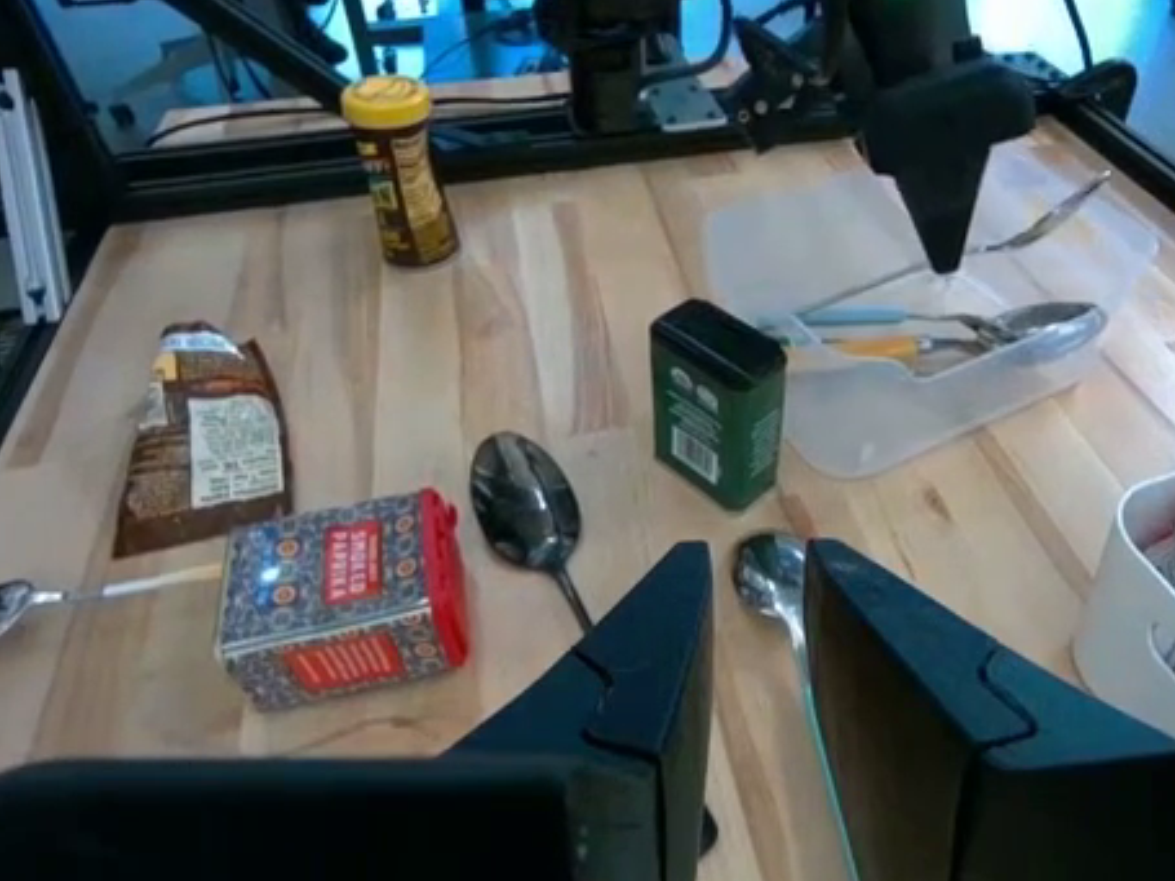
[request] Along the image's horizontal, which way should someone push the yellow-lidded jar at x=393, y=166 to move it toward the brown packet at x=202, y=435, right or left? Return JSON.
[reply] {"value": "left"}
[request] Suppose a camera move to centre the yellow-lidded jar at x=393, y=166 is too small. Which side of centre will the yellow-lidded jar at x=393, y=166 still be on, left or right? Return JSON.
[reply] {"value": "left"}
